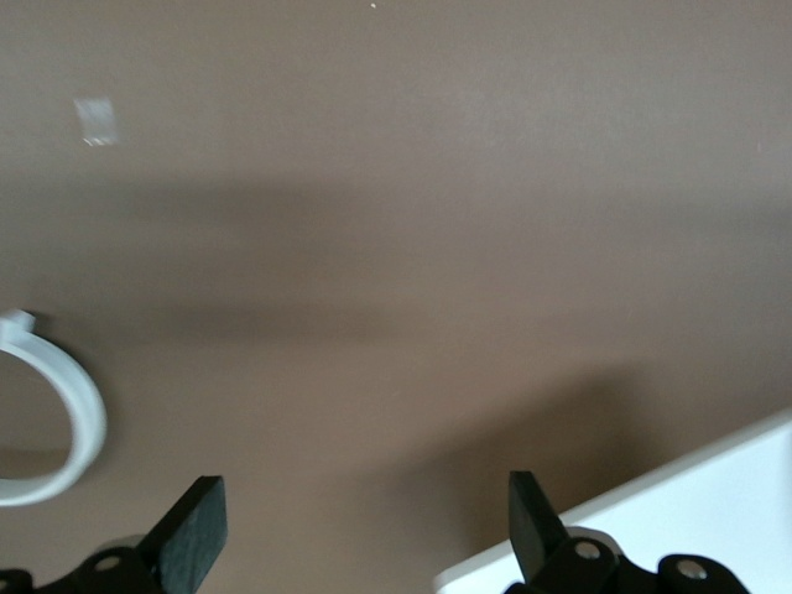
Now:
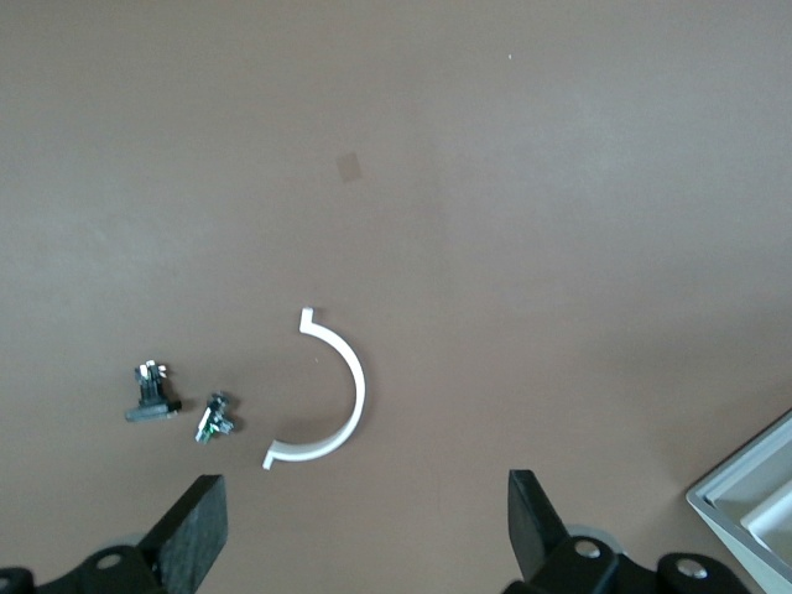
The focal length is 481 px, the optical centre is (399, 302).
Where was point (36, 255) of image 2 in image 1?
out of view
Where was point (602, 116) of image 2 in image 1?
[486, 135]
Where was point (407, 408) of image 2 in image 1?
[159, 457]
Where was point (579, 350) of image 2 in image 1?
[391, 428]
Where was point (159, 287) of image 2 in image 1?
out of view
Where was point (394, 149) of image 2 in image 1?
[171, 110]
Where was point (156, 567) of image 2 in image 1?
on the gripper
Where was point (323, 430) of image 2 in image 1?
[41, 465]
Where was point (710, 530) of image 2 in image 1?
out of view
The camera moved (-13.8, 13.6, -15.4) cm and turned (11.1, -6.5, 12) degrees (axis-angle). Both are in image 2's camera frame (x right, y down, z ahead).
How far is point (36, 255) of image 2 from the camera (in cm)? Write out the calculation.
Same point in image 1: out of view, so can't triangulate
Depth ≈ 55.2 cm
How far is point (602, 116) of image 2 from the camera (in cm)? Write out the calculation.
Same point in image 1: (486, 135)
Lens distortion: small
Without the rotation = (486, 135) rotated by (-11.1, 6.5, -12) degrees = (511, 212)
Parallax in y = 212 − 116 = 96 px
Pixels from centre = 212 − 302 = -90 px
Depth = (focal length × move down − pixels from centre × move ahead) ÷ parallax = (481 × 13.6 − (-90) × (-15.4)) ÷ 96 = (6541.6 − 1386) ÷ 96 = 5155.6 ÷ 96 = 53.7 cm
